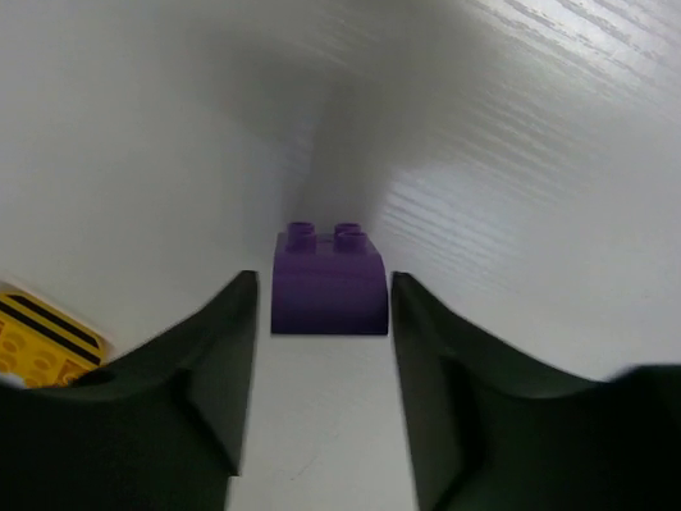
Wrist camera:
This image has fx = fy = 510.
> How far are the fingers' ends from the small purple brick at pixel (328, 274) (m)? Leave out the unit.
0.010
